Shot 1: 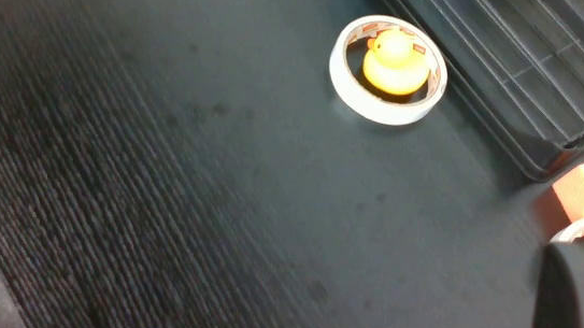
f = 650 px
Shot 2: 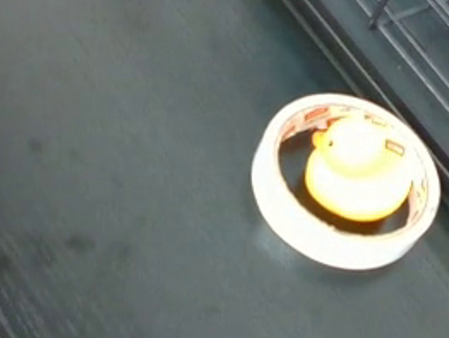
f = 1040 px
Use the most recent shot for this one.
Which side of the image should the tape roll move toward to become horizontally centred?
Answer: left
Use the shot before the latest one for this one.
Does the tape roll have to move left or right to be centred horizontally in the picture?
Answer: left
